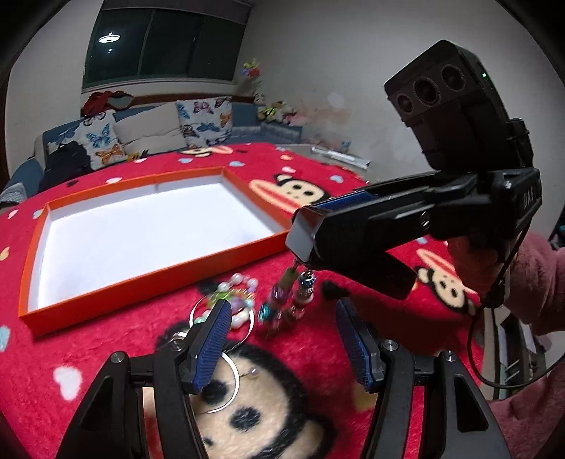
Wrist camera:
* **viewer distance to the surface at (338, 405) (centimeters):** 12.3
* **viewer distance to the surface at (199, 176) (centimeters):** 31.8
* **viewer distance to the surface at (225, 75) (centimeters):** 228.7
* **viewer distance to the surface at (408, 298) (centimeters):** 22.9
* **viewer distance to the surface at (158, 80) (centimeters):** 156.3
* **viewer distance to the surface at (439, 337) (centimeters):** 18.6
